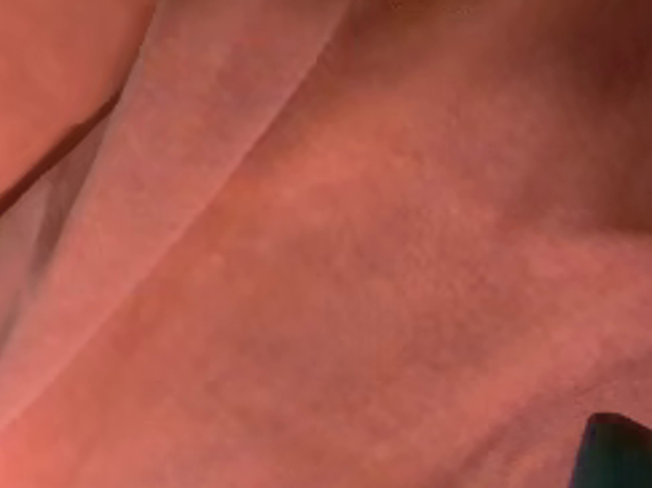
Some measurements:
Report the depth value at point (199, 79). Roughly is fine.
13 centimeters
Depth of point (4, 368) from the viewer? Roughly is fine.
16 centimeters
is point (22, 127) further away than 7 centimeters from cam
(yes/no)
Yes
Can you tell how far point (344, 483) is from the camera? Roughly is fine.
16 centimeters
